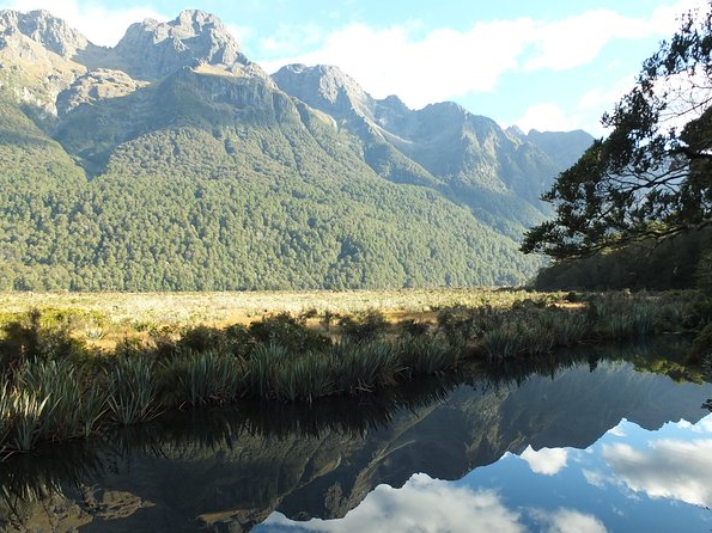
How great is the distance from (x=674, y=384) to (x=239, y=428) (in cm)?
992

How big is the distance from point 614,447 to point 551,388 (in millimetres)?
3462

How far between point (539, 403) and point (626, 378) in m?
3.84

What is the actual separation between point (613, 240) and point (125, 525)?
1226cm

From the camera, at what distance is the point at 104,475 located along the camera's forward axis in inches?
243

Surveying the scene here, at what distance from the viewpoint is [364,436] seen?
7886mm

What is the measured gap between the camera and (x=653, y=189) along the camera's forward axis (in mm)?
11651

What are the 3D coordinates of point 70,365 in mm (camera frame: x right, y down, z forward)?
(-4937, 1710, 8462)

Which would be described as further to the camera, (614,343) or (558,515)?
(614,343)

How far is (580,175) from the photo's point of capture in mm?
12489

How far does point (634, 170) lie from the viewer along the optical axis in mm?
11647

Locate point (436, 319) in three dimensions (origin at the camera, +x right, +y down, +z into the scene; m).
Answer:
(4.33, 2.86, 25.49)

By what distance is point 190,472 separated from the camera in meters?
6.43

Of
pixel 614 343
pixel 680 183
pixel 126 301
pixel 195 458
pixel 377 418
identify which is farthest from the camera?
pixel 126 301

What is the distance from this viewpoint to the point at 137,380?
27.9 ft

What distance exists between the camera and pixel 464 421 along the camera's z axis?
8911 millimetres

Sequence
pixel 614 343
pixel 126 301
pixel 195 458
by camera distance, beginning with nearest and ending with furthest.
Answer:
pixel 195 458, pixel 614 343, pixel 126 301

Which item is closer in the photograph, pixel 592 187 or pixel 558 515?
pixel 558 515

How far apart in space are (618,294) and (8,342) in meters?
34.2

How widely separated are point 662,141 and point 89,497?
42.7 ft

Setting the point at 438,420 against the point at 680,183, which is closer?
the point at 438,420

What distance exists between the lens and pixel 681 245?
38915 millimetres

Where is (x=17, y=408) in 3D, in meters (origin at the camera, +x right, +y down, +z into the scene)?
(-4.60, 1.93, 6.68)
